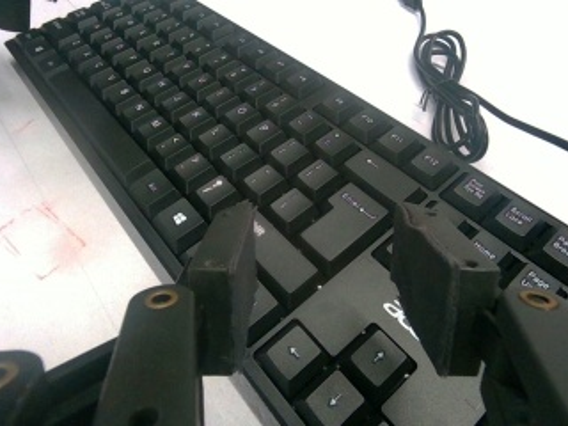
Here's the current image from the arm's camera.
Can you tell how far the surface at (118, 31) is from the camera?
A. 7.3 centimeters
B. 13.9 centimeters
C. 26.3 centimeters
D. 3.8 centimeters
C
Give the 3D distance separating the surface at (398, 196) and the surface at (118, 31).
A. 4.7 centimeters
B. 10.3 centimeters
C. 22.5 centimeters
C
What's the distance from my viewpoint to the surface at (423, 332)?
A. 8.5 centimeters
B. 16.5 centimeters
A
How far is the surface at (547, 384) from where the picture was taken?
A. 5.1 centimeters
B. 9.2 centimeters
A
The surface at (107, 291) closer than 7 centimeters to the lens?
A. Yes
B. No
B
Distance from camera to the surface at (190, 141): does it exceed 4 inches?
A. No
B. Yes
B
